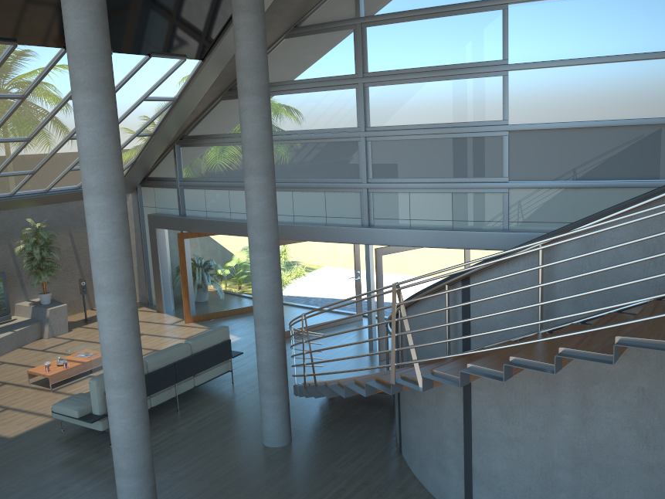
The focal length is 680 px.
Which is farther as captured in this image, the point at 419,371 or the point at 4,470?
the point at 4,470

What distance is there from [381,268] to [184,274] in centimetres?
502

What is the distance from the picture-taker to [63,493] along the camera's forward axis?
25.7 ft

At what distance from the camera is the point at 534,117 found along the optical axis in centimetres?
1035

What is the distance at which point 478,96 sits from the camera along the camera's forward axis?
10691 mm

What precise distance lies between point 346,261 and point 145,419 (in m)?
7.72

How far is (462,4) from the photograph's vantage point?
10512mm

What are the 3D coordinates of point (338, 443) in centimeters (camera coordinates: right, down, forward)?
(8, 249, 874)

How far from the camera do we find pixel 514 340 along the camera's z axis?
19.1 feet

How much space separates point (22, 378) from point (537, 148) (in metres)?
9.34

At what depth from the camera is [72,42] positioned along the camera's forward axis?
6.00m

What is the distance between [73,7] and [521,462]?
18.4 ft

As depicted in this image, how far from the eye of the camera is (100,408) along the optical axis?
8932mm

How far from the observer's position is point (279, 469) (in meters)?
8.15

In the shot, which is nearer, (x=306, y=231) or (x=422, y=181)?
(x=422, y=181)

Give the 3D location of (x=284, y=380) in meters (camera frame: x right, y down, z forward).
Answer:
(-0.61, 1.66, 8.66)

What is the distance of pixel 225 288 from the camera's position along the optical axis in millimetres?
15103

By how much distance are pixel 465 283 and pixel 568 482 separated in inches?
75.3

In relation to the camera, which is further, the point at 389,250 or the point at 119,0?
the point at 389,250

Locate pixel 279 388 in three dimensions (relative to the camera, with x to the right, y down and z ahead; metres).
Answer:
(-0.66, 1.76, 8.62)

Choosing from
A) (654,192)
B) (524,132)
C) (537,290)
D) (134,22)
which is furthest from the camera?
(524,132)

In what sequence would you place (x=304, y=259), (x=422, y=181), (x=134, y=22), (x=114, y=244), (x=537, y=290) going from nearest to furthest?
(x=537, y=290), (x=114, y=244), (x=134, y=22), (x=422, y=181), (x=304, y=259)

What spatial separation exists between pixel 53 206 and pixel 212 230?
412 cm
